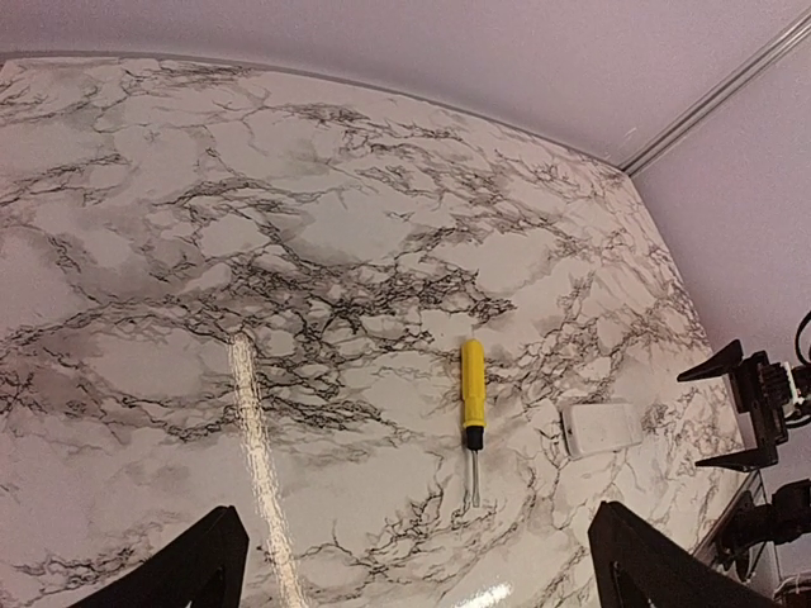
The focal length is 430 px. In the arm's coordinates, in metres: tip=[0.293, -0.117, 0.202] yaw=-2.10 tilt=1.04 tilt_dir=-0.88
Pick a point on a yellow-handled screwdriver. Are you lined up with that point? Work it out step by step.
Yellow-handled screwdriver: at (474, 393)
Where the gripper would land if lowered vertically: (268, 530)
Gap right in the picture ≈ 0.157 m
Gap up in the picture ≈ 0.117 m
Picture right, in the arm's axes = (cos(yaw), sin(yaw)) = (cos(-2.10), sin(-2.10)) = (-0.505, -0.863)
Picture up, in the arm's axes = (-sin(yaw), cos(yaw)) = (0.863, -0.505)
Move = gap right × picture right + gap up × picture up = 0.157 × (-0.505, -0.863) + 0.117 × (0.863, -0.505) = (0.022, -0.195) m
Target = tip + move = (0.293, -0.117) + (0.022, -0.195) = (0.315, -0.312) m
Distance to move = √(0.022² + (-0.195)²) = 0.196 m
Lined up (within 0.02 m)? 0.196 ≥ 0.02, so no
